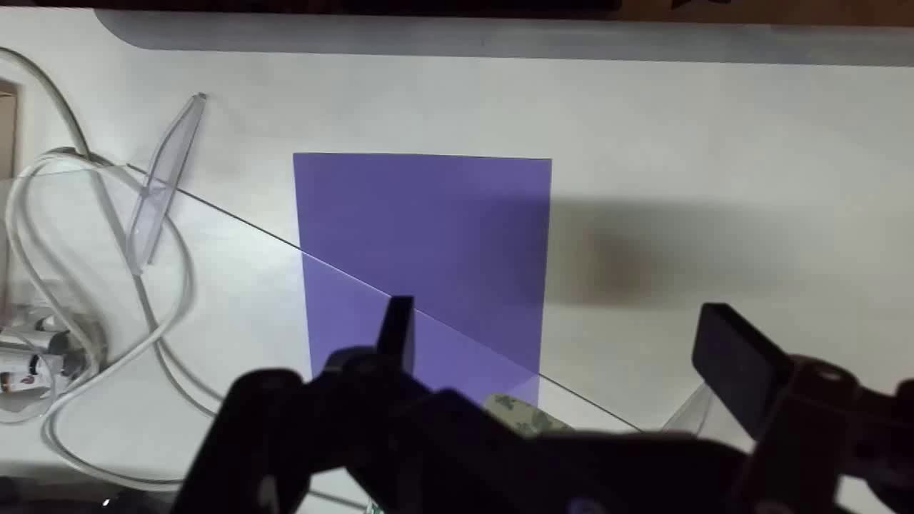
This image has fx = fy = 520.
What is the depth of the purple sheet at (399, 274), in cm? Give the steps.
Real size ≈ 26.3 cm
Opposite edges: (305, 271), (544, 281)
Size in pixels = √((544 - 305)² + (281 - 271)²) = 239 px
Distance = focal length × real size / size in pixels = 520 × 26.3 / 239 = 57.2 cm
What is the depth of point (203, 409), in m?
0.633
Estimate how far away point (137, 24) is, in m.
0.502
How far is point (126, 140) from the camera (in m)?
0.536
